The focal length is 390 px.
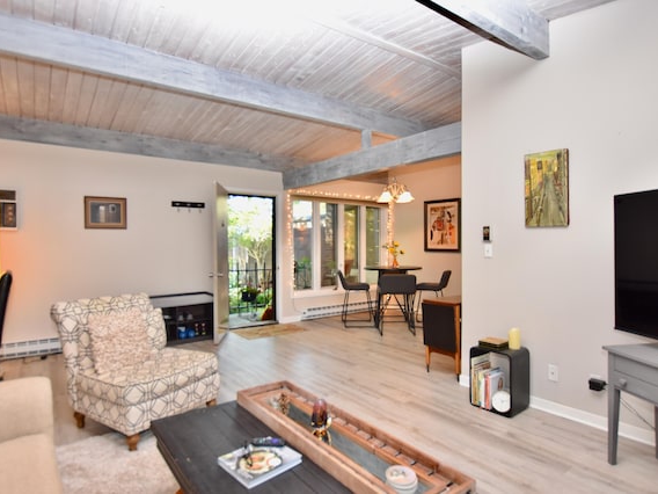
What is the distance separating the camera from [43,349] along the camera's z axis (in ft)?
15.0

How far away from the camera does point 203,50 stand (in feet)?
10.2

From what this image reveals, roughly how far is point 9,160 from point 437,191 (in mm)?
5956

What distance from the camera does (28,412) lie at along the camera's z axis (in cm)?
166

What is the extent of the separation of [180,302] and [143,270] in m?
0.65

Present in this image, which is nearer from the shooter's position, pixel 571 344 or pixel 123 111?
pixel 571 344

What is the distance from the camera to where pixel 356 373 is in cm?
384

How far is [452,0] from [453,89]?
230cm

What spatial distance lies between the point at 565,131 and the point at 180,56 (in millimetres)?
3000

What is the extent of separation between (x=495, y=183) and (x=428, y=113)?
6.60ft

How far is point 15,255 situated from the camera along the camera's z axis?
443 cm

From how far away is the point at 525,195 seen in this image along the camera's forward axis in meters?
3.02

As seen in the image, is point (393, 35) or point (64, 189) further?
point (64, 189)

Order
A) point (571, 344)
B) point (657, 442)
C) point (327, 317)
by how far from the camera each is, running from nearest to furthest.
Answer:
point (657, 442)
point (571, 344)
point (327, 317)

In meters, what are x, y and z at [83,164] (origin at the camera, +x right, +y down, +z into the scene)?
(-3.06, -1.03, 4.83)

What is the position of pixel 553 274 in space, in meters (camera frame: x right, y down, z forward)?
(1.63, 0.20, 2.88)

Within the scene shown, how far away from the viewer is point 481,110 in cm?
329

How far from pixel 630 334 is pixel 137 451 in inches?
126

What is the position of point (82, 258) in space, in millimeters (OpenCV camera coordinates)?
(-3076, 137, 4835)

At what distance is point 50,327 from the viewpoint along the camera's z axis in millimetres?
4627

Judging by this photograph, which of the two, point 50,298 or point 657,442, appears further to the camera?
point 50,298

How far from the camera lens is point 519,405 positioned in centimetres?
292

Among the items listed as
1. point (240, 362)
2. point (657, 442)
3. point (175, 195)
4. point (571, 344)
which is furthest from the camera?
point (175, 195)
